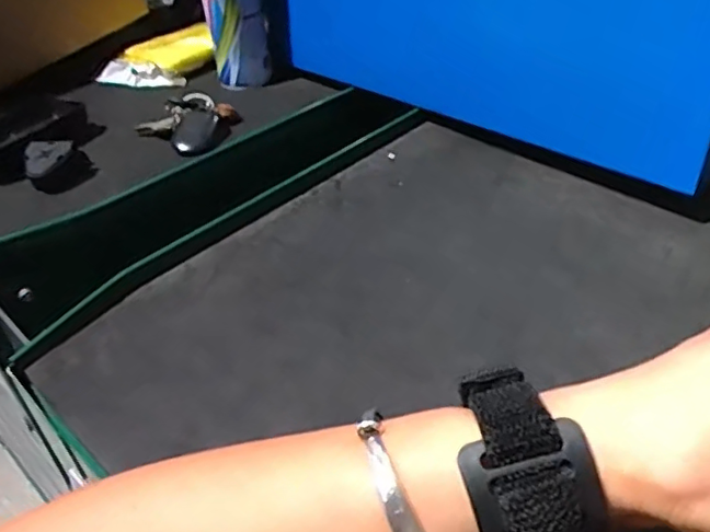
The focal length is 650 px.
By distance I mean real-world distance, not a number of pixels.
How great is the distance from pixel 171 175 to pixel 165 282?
12.7 cm

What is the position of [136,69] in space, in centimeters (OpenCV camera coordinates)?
(-22.2, -20.0, 65.8)

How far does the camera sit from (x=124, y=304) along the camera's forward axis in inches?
14.67

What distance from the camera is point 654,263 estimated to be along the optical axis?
38.1 centimetres

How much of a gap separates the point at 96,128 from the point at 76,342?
1.004ft

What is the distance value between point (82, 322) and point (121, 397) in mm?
59

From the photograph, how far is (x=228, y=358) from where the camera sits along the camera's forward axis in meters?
0.334

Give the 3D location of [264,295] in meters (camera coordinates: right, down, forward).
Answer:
(-0.052, 0.017, 0.375)

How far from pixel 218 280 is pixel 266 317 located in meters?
0.053

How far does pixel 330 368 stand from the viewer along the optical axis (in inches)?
13.19

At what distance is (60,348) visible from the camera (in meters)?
0.339

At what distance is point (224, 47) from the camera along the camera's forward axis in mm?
601

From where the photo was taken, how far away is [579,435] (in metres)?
0.179

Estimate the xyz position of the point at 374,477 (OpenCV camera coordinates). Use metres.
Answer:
(0.006, 0.063, 0.192)

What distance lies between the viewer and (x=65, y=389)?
12.99 inches

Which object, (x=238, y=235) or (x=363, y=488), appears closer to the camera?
(x=363, y=488)

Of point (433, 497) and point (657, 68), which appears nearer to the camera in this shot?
point (433, 497)

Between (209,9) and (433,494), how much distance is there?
0.515 meters

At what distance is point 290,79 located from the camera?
2.136 feet

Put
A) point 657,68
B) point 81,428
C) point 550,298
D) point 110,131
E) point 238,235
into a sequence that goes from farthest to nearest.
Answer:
point 657,68 → point 110,131 → point 238,235 → point 550,298 → point 81,428

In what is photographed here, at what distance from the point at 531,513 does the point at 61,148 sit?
1.492 feet

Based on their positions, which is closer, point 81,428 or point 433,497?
point 433,497

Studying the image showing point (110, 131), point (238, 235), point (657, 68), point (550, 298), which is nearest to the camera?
point (550, 298)
